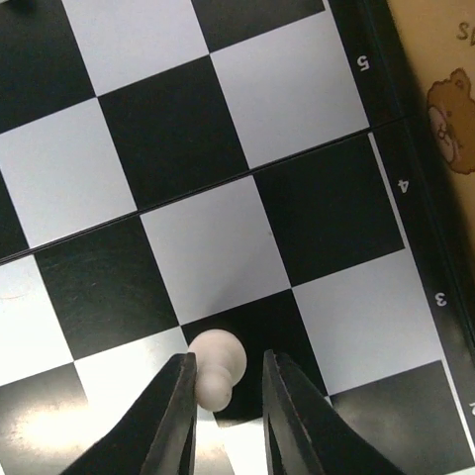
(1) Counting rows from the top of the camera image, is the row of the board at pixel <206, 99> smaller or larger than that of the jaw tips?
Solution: smaller
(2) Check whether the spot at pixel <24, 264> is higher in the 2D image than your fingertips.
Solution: yes
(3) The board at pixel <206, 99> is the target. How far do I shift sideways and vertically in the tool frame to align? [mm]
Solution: left: 6, up: 62
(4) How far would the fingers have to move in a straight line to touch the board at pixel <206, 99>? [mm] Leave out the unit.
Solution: 71
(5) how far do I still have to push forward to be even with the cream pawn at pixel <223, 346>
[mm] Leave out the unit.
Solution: 6
